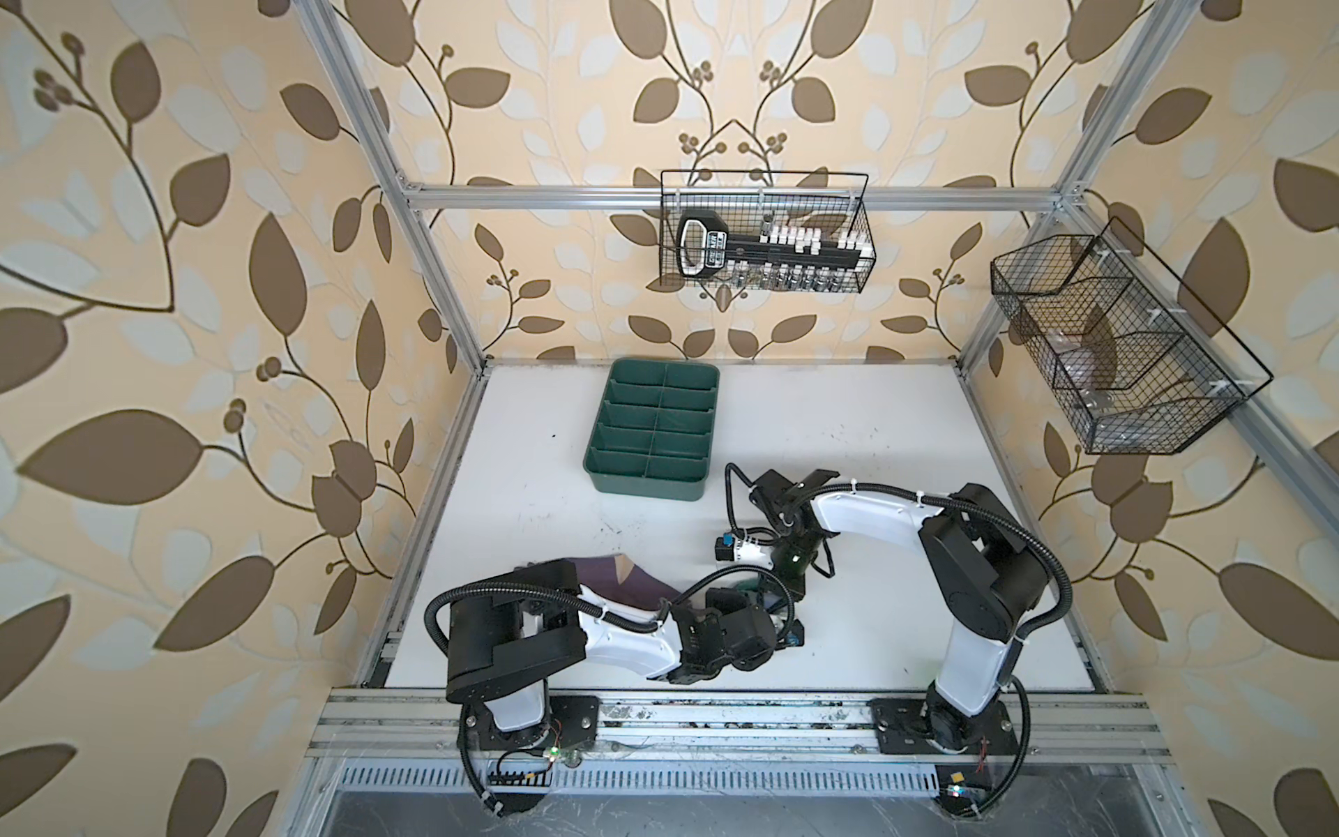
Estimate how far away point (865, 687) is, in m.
0.782
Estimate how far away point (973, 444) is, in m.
1.089
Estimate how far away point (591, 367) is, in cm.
122.6
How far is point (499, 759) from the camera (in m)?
0.719
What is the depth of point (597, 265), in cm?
105.9
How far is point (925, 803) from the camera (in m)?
0.699
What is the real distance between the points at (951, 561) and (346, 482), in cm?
85.9
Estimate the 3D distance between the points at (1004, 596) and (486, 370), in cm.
113.6
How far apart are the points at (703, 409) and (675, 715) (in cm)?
54.0
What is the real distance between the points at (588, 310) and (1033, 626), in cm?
95.9
